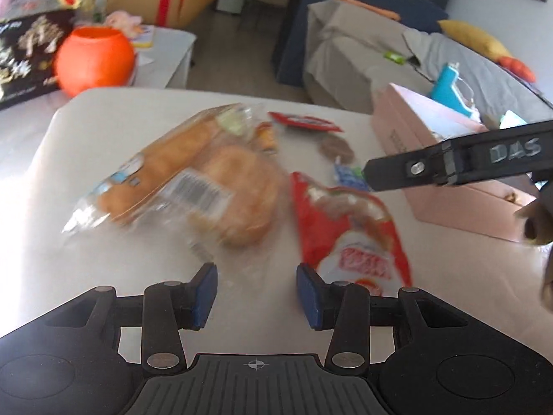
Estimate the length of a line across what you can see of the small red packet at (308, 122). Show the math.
Real size ≈ 8.0 cm
Opposite edges: (270, 116), (341, 128)
Apparent size = √((341 − 270)² + (128 − 116)²) = 72 px
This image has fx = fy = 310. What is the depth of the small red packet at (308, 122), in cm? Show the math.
Depth = focal length × real size ÷ apparent size = 310 × 8.0 ÷ 72 = 34.4 cm
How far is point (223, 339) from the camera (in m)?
0.147
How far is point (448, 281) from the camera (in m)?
0.217
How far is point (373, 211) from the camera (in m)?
0.234
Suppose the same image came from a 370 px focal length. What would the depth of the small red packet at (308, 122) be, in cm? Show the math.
Depth = focal length × real size ÷ apparent size = 370 × 8.0 ÷ 72 = 41.1 cm
